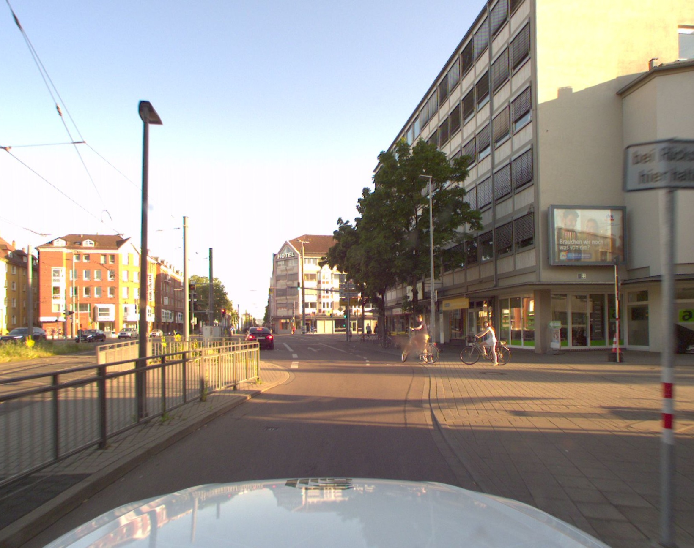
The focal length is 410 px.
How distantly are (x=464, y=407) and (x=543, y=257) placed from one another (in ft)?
50.3

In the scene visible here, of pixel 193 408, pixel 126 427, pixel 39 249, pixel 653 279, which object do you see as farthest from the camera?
pixel 39 249

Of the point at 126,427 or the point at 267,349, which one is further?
the point at 267,349

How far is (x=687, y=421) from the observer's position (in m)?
6.30

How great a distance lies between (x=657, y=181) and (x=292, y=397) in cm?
670

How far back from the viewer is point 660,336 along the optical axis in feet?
63.2

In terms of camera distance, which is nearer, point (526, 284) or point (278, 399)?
point (278, 399)

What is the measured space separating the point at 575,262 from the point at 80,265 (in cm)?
8231

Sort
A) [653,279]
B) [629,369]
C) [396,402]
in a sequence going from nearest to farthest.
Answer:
1. [396,402]
2. [629,369]
3. [653,279]

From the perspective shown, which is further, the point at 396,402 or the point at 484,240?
the point at 484,240

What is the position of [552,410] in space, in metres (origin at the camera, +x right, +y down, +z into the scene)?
(3.52, 2.34, 7.17)

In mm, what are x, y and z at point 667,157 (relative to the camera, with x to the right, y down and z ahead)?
(2087, -730, 2991)

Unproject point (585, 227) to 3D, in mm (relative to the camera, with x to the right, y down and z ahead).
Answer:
(11049, -2030, 20580)

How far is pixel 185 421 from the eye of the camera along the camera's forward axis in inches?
218

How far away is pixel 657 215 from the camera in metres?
20.0

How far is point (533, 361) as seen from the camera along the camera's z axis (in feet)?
55.5

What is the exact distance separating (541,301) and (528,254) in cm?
259

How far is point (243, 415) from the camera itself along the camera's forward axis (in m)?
6.51

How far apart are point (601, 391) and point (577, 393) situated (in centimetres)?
76

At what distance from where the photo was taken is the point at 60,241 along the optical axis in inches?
2965

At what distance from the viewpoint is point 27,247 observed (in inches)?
925

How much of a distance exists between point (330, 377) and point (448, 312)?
825 inches

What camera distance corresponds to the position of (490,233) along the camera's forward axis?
24873 mm
